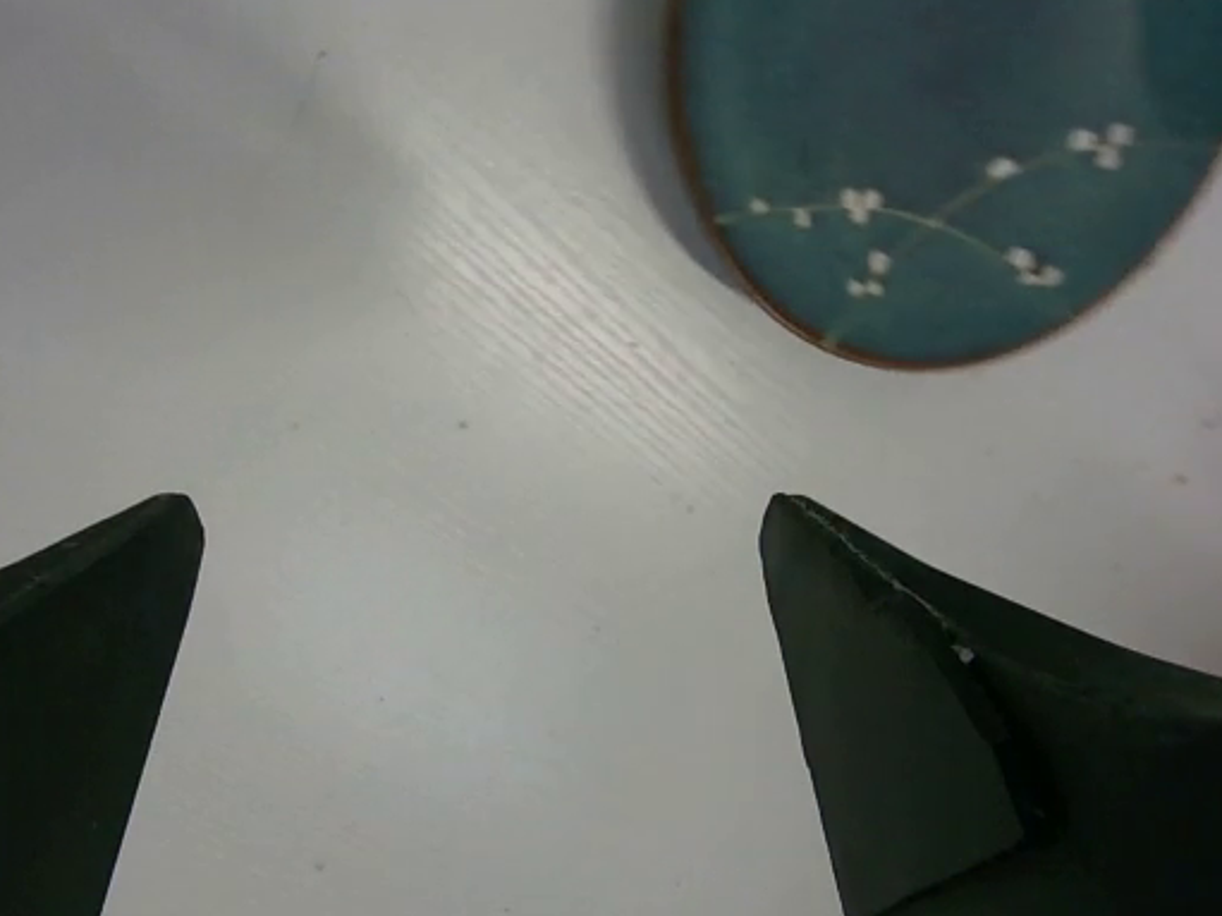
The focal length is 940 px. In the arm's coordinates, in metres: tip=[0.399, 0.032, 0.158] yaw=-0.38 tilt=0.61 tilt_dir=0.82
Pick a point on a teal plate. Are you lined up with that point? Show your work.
Teal plate: pixel (960, 89)
Where the gripper would land, going straight down: (370, 311)
Gap right in the image ≈ 0.198 m
Gap up in the image ≈ 0.066 m
Image right, in the arm's axes = (cos(yaw), sin(yaw)) = (cos(-0.38), sin(-0.38)) = (0.929, -0.371)
Image up, in the arm's axes = (-sin(yaw), cos(yaw)) = (0.371, 0.929)
Move = gap right × image right + gap up × image up = 0.198 × (0.929, -0.371) + 0.066 × (0.371, 0.929) = (0.208, -0.012) m
Goal = tip + move = (0.399, 0.032) + (0.208, -0.012) = (0.607, 0.020) m
Length of the move = √(0.208² + (-0.012)²) = 0.208 m
Lined up (within 0.02 m)? 0.208 ≥ 0.02, so no
